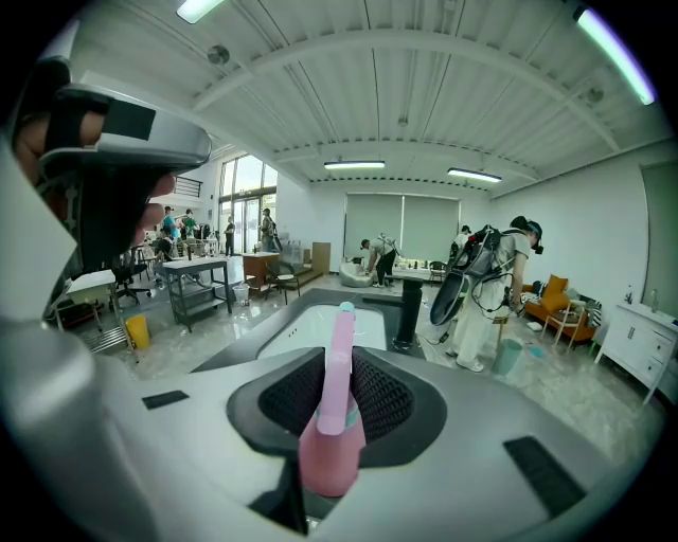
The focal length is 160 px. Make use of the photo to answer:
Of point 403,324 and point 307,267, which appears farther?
point 307,267

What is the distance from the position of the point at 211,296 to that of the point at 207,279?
0.271 m

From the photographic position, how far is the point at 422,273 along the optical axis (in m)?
4.722

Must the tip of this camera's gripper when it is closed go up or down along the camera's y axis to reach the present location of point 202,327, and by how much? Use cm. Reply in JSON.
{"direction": "down", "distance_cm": 68.5}

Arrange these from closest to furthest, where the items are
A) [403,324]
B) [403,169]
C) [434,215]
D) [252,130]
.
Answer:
1. [403,324]
2. [252,130]
3. [403,169]
4. [434,215]

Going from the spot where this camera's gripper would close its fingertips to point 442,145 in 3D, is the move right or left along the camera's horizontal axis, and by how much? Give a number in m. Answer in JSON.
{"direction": "right", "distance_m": 1.880}

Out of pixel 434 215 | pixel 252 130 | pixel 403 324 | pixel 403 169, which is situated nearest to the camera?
pixel 403 324

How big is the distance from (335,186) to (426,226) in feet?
9.762

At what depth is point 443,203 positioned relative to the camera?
408.3 centimetres

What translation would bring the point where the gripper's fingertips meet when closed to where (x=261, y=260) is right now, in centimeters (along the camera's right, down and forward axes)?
(-139.2, -20.3, 258.9)

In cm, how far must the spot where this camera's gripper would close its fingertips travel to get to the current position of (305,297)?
70.3

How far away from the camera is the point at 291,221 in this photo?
4.964 metres

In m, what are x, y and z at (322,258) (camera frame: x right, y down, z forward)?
(-0.538, -0.338, 5.119)

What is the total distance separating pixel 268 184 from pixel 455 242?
19.244ft

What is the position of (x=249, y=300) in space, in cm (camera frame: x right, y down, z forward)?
(-156.8, 54.0, 255.5)

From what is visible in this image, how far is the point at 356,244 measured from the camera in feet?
16.025

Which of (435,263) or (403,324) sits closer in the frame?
(403,324)

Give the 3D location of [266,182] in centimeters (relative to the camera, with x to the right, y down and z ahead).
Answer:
(-237.4, -283.3, 458.0)

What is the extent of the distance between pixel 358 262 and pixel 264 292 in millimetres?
3034

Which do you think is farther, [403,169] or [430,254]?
[430,254]

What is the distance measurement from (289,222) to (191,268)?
153.05 inches

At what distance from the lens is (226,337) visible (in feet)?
5.051

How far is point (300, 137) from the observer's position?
2.376 m

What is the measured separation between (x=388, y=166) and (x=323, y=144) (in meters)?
1.688

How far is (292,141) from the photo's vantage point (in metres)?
2.501

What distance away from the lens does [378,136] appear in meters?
2.256

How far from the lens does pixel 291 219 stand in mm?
4947
